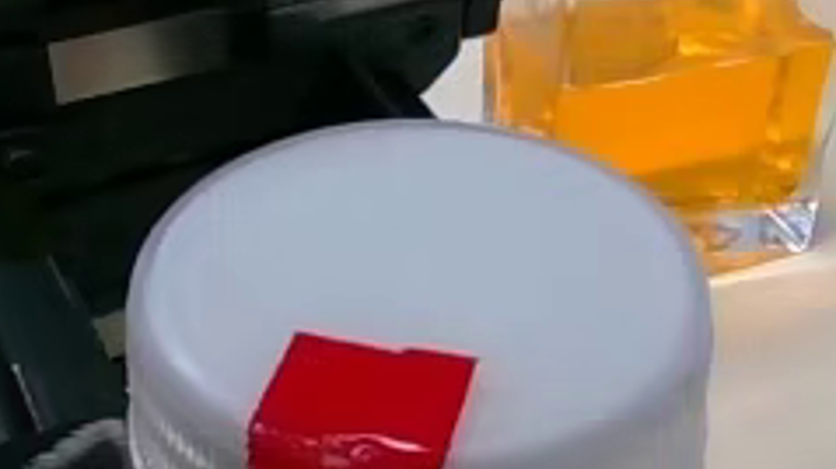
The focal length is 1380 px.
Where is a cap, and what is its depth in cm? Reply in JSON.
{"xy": [414, 386], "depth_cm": 7.0}
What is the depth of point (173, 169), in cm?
15.2
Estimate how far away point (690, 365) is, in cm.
7.4
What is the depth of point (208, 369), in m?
0.071
